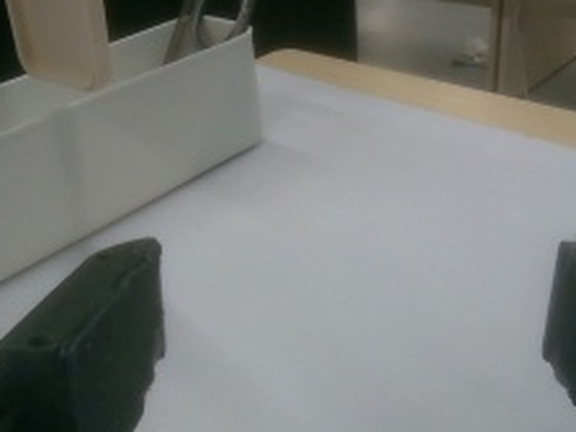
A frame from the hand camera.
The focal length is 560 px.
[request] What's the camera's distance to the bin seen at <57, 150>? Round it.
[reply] about 0.36 meters
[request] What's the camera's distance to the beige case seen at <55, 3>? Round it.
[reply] about 0.32 meters
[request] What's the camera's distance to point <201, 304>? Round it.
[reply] about 0.33 meters
